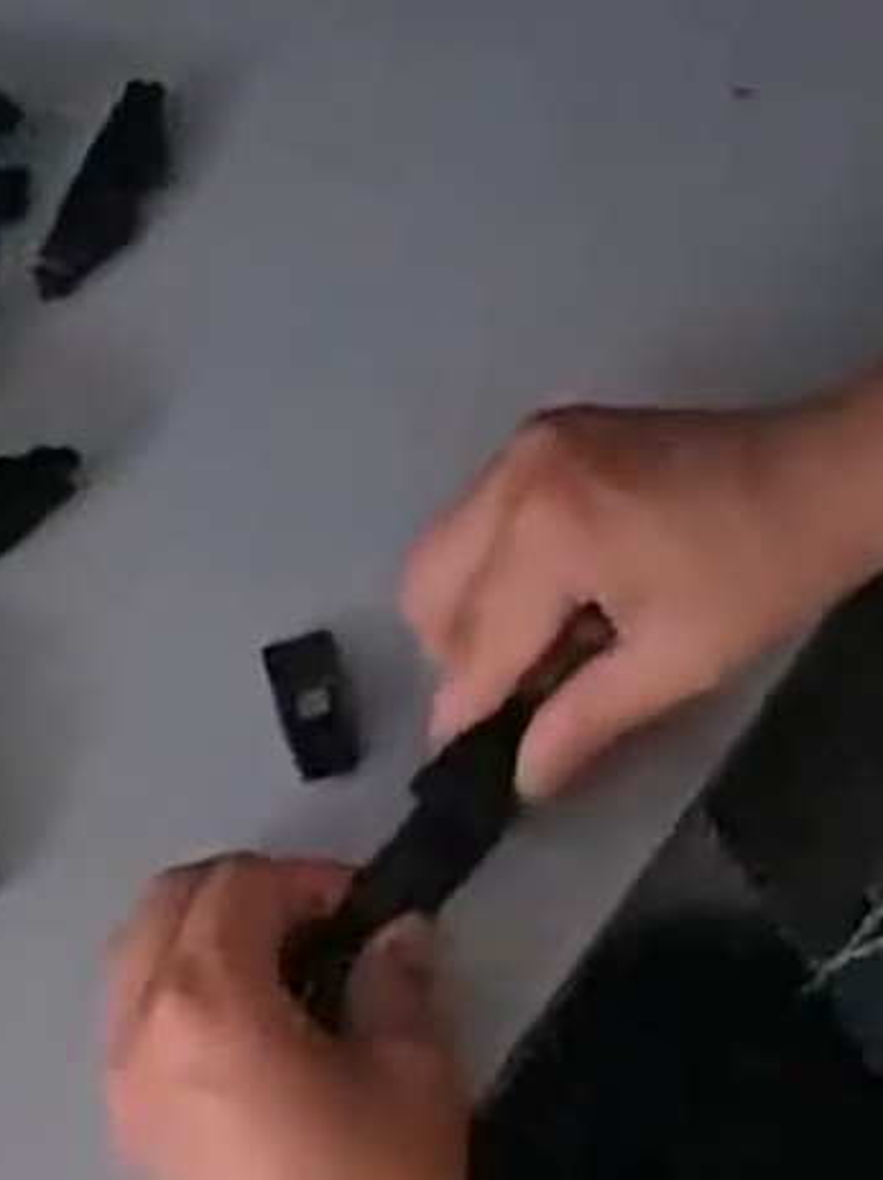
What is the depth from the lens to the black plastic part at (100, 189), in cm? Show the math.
Edges: (160, 82), (52, 299)
True size parallel to the image plane ~ 7.1 cm
Apparent size = sqrt((160 - 52)**2 + (299 - 82)**2) = 242 px
Focal length ~ 1910 px
Depth = focal length * true size / apparent size = 1910 * 7.1 / 242 = 56.0 cm
